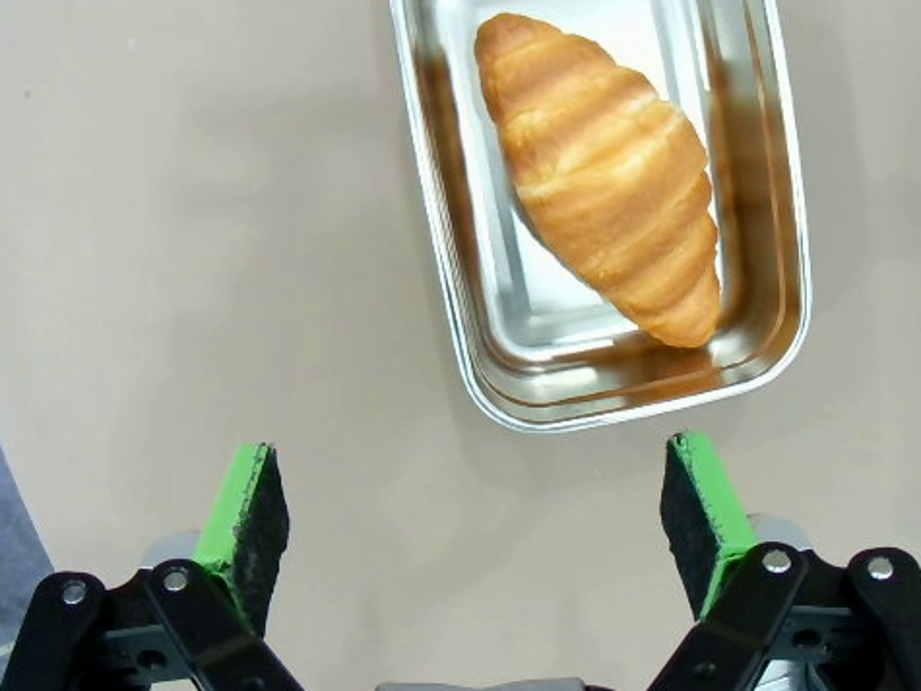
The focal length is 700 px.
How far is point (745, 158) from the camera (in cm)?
27.0
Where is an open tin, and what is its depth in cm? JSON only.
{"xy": [772, 61], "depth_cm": 24.5}
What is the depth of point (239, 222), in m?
0.282
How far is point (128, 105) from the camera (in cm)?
26.9
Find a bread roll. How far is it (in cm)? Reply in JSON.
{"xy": [598, 177], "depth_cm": 25.0}
